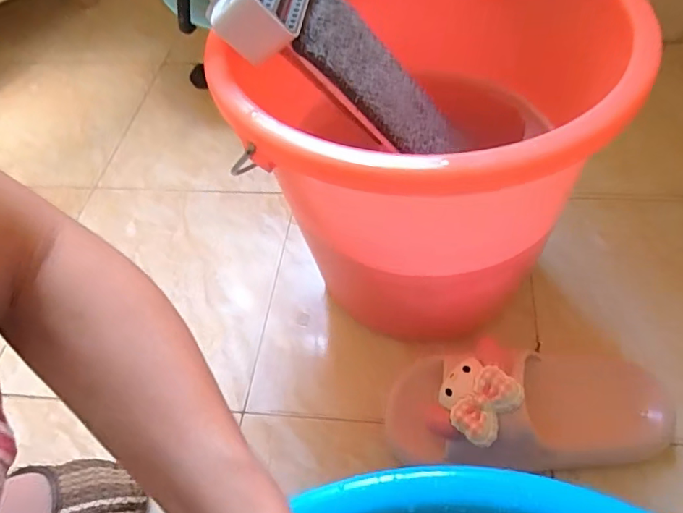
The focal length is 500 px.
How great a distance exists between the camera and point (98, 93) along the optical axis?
860mm

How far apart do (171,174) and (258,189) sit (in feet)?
0.472

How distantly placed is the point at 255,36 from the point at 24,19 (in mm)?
908

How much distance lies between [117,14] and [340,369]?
87.9cm

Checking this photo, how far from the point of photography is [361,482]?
315 mm

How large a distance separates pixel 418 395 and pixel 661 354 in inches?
9.92

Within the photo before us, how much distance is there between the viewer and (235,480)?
0.248m

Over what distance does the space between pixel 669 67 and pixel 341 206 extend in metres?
0.604

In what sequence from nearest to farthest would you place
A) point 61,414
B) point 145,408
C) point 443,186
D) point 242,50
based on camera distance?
point 145,408, point 443,186, point 242,50, point 61,414

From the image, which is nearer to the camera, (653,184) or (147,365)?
(147,365)

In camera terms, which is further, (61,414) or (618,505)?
(61,414)

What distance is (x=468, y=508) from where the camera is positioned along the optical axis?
297 millimetres

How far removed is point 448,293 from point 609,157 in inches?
13.64

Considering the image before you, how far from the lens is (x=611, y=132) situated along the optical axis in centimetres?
28.5

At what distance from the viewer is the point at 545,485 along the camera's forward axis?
0.297 m

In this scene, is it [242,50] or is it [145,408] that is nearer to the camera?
[145,408]

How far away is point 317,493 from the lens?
1.022 feet

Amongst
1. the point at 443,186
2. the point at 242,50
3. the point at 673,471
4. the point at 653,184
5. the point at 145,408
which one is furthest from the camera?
the point at 653,184

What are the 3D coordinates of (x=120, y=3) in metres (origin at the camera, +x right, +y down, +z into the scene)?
(-0.450, -0.517, 1.034)

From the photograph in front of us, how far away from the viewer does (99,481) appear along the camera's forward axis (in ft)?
1.564

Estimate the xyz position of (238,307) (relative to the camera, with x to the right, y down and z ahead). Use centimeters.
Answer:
(-12.1, 5.9, 60.8)

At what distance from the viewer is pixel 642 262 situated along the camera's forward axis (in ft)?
1.842

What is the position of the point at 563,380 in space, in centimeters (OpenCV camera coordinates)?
(20.8, 11.6, 46.7)
